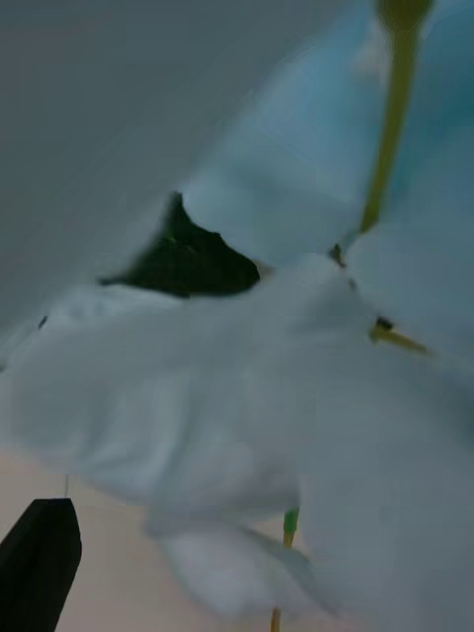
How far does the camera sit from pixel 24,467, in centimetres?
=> Depth: 16.3 cm.
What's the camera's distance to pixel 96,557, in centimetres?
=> I'd say 16.2 cm.
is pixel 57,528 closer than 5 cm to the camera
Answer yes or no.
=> No.
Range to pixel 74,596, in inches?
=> The camera is 6.6 in from pixel 74,596.
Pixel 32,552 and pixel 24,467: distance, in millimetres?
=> ~96 mm
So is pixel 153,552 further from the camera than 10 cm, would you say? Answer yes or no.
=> Yes.
